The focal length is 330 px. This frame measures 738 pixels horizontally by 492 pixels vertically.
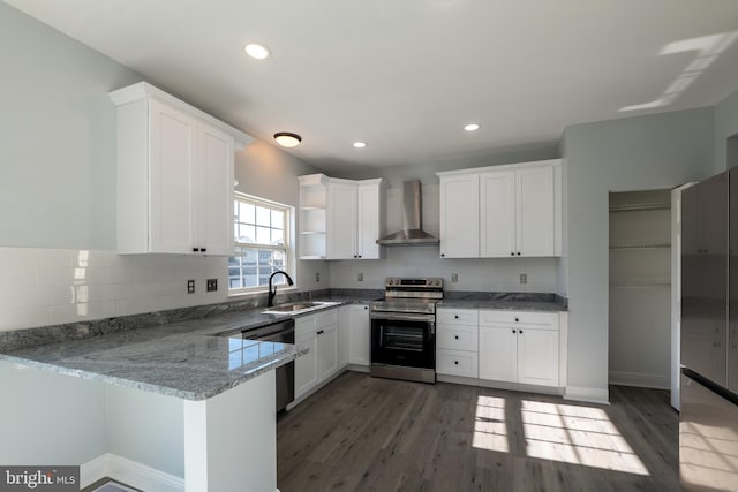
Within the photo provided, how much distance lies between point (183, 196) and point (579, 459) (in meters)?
3.24

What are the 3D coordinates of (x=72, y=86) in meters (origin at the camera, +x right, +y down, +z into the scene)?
(-1.75, -0.94, 1.94)

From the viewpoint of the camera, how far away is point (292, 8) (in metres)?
1.68

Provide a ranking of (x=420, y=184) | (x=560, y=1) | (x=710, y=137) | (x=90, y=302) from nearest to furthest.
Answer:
(x=560, y=1) → (x=90, y=302) → (x=710, y=137) → (x=420, y=184)

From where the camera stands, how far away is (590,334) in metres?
3.15

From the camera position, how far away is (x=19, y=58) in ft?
5.66

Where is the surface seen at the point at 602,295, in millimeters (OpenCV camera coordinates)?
(2205, 468, 3107)

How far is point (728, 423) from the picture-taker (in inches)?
58.6

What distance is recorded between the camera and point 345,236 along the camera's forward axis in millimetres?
4281

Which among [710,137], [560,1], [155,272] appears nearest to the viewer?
[560,1]

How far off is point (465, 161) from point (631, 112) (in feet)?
5.62

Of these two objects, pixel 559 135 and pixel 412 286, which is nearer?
pixel 559 135

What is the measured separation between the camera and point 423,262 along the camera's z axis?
172 inches

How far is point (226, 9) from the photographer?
1690 millimetres

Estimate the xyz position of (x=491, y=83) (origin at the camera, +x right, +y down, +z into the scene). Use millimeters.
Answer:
(899, -1190, 2408)

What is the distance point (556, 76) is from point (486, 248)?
1914 mm

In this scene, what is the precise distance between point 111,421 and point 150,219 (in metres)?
1.28

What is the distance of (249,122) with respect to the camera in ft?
9.96

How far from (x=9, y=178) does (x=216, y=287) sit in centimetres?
150

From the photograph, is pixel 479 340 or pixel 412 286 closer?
pixel 479 340

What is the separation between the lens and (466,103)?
2709mm

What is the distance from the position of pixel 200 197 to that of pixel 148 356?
1239mm
